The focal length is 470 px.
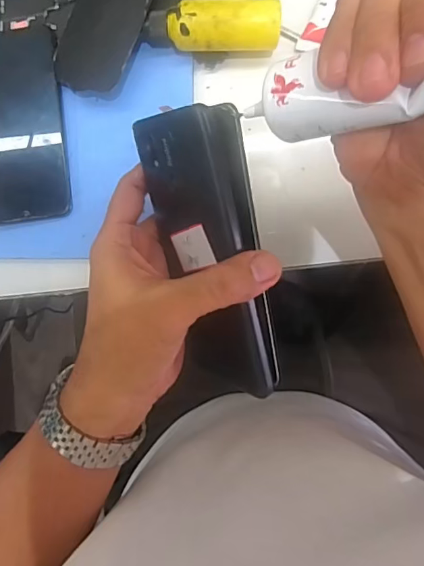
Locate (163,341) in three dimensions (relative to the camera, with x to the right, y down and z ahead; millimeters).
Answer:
(-25, 29, 244)

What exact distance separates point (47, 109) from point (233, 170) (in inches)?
7.77

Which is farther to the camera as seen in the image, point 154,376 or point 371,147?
point 154,376

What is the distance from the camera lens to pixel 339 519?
307mm

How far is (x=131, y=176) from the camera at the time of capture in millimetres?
286

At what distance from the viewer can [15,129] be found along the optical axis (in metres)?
0.346

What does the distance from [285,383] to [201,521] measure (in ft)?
0.725

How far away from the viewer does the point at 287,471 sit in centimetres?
35.2

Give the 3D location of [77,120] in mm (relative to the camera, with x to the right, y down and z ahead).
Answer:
(-109, -132, 358)

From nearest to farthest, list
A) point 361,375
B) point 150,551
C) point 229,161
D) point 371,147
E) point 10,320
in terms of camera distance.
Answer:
point 371,147
point 229,161
point 150,551
point 361,375
point 10,320

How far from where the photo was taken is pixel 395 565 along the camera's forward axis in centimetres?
27.0

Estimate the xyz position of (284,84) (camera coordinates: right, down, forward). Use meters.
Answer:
(0.031, -0.085, 0.195)

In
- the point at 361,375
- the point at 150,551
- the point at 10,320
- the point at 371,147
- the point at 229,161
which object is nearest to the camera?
the point at 371,147

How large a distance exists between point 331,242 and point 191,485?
0.654ft

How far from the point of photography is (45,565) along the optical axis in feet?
1.047

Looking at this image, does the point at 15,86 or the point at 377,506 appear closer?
the point at 377,506

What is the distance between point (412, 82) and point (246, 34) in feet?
0.642

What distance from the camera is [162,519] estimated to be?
31.7cm

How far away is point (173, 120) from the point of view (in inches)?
9.54

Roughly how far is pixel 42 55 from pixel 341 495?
0.383 m

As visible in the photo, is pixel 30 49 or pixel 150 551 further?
pixel 30 49

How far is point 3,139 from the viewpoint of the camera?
0.344 metres

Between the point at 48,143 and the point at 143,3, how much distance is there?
0.129 meters
